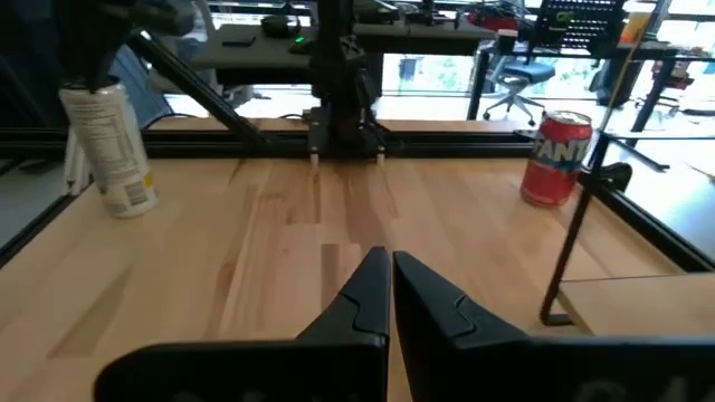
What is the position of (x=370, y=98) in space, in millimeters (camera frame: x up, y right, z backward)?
(165, 11, -574)

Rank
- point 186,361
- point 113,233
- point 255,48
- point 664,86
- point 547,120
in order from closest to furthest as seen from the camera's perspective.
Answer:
point 186,361 < point 113,233 < point 547,120 < point 255,48 < point 664,86

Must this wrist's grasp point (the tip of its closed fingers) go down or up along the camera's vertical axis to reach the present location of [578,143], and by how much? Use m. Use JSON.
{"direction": "up", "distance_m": 0.092}

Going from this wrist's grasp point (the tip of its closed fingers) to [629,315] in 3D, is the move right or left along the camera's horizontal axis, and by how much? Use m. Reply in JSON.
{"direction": "right", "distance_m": 0.204}

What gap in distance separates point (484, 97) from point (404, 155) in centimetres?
321.5

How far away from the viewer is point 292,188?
0.518 metres

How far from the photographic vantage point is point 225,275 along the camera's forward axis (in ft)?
1.205

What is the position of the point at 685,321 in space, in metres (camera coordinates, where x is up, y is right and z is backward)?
(-0.095, 0.258, -0.287)

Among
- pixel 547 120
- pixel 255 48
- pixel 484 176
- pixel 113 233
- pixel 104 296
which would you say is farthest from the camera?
pixel 255 48

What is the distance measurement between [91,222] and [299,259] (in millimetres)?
260

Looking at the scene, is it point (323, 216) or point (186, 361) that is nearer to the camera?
point (186, 361)

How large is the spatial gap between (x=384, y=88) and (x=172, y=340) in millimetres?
3515

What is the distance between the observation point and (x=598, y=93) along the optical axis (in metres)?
3.610

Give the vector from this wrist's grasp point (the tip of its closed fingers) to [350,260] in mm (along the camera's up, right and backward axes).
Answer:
(-45, -25, -287)

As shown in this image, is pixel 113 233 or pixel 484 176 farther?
pixel 484 176

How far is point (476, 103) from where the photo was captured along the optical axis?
264.8 centimetres

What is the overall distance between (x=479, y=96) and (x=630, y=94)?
1874 millimetres

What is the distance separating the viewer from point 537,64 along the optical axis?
10.939 ft

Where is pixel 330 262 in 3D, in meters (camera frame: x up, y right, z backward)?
(-0.065, -0.036, -0.391)

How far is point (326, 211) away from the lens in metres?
0.473

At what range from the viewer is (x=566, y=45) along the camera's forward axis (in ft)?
6.830

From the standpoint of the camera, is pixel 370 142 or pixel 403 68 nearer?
pixel 370 142

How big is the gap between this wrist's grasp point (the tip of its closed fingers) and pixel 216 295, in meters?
0.288

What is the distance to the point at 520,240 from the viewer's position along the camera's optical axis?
17.33 inches

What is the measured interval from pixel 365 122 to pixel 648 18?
2.471 m

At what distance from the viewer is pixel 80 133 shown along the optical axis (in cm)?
37.8

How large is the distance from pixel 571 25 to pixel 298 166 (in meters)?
2.142
